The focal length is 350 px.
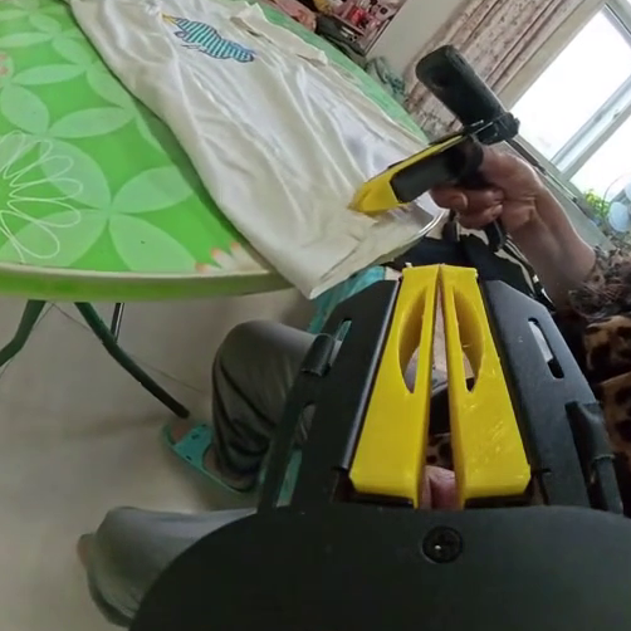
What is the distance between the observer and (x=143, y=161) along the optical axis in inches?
8.20

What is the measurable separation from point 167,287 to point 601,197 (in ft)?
10.440

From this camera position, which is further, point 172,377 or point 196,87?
point 172,377

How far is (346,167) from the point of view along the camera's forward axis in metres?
0.343

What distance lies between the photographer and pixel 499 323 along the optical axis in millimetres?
85

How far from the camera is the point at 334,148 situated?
363 mm

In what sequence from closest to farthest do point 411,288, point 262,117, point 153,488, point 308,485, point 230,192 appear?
1. point 308,485
2. point 411,288
3. point 230,192
4. point 262,117
5. point 153,488

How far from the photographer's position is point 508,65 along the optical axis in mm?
1562

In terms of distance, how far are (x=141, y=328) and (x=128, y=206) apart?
854 mm

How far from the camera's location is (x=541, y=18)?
50.67 inches

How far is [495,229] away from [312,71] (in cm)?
45.6

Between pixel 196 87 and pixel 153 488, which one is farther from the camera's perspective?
pixel 153 488

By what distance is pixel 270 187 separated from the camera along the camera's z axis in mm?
258

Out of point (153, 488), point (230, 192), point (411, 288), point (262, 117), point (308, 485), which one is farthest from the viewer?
point (153, 488)

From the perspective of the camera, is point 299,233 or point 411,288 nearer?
point 411,288

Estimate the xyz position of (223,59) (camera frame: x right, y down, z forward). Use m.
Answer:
(-0.139, -0.309, 0.375)

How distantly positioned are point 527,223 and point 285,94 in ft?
1.058

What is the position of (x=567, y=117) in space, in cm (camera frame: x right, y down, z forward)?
(189.3, -156.4, 197.2)

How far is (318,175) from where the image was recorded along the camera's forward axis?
30.5cm

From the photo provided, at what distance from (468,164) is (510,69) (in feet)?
7.069

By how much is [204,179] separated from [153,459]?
767 mm

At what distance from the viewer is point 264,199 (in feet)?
0.802

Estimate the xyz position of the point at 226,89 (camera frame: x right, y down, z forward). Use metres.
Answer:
(-0.108, -0.227, 0.326)
